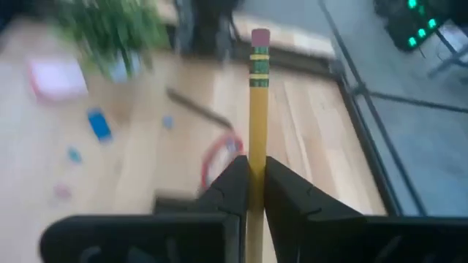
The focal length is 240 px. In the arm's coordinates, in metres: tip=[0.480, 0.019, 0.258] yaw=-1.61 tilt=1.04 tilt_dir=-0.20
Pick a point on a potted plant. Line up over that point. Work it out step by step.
Potted plant: at (115, 28)
Going straight down, the gripper lands at: (256, 171)
Error right in the image ~ -0.154 m
Error up in the image ~ 0.273 m
Image right, in the arm's axes = (cos(yaw), sin(yaw)) = (cos(-1.61), sin(-1.61)) = (-0.039, -0.999)
Image up, in the arm's axes = (-sin(yaw), cos(yaw)) = (0.999, -0.039)
Move = error right * image right + error up * image up = -0.154 * (-0.039, -0.999) + 0.273 * (0.999, -0.039) = (0.279, 0.143) m
Goal = tip + move = (0.480, 0.019) + (0.279, 0.143) = (0.759, 0.162) m
Distance to move = sqrt(0.279**2 + 0.143**2) = 0.314 m
Lined up to begin with (within 0.02 m)? 0.314 >= 0.02, so no
